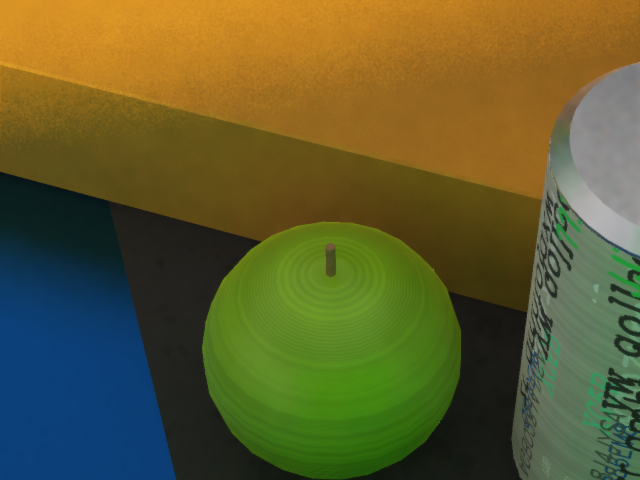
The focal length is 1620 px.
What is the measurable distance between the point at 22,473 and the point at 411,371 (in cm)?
11.8

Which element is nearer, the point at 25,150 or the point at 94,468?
the point at 94,468

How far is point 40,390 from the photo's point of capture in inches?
18.38

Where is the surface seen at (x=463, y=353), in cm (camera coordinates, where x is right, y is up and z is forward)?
(4.2, -3.3, 47.3)

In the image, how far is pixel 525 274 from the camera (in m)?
0.469

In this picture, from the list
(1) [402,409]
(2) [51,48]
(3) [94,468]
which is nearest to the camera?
(1) [402,409]

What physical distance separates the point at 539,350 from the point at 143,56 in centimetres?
16.1

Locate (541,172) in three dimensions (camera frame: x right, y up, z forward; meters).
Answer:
(0.062, 0.019, 0.450)

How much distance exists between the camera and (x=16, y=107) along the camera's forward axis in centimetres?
49.6

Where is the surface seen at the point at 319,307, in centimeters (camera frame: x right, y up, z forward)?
(0.0, -1.7, 40.5)

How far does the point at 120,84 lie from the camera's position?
18.74 inches

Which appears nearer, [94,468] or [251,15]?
[94,468]

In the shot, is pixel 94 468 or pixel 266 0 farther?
pixel 266 0

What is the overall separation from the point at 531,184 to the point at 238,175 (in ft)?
0.295

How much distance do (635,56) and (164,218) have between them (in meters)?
0.153

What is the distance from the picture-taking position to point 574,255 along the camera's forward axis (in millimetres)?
358

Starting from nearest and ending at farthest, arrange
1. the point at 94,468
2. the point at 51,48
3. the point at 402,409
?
the point at 402,409, the point at 94,468, the point at 51,48

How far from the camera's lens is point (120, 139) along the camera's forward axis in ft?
1.606

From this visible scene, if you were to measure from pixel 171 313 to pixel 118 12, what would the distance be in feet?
0.310

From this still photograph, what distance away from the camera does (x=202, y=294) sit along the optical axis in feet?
1.604

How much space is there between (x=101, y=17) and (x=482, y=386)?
6.35 inches

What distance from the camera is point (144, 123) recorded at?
0.480 metres

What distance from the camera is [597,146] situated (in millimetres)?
357
